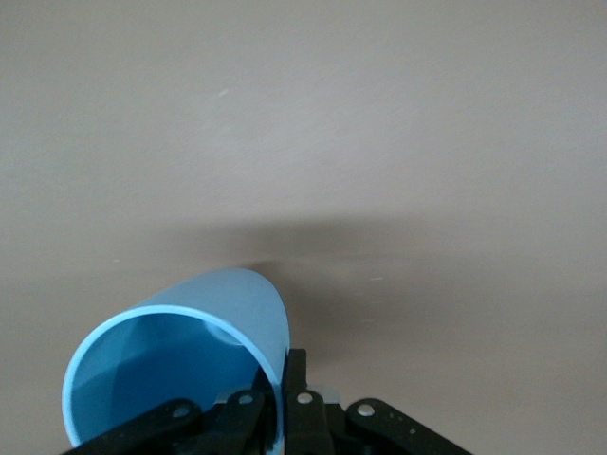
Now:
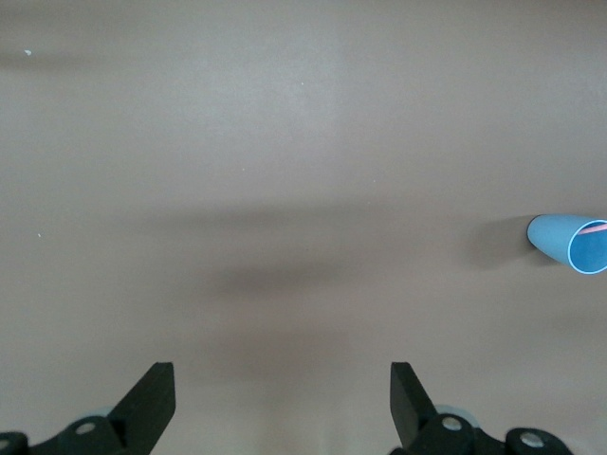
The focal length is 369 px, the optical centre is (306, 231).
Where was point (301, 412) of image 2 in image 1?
out of view
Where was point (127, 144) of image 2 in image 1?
out of view
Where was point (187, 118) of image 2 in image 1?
[3, 170]
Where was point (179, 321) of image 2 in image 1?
out of view
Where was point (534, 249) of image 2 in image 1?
out of view
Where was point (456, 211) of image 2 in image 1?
[543, 338]
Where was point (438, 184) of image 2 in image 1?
[505, 286]
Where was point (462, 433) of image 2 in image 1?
on the gripper
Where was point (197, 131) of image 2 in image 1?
[25, 195]
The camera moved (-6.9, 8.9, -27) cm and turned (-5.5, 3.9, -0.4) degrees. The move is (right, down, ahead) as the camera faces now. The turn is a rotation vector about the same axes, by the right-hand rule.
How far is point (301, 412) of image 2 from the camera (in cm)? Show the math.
In image 1: out of view, so can't triangulate
Depth by eye ~ 65.2 cm
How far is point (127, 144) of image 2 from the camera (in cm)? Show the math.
In image 1: out of view, so can't triangulate
Depth by eye ~ 51.4 cm
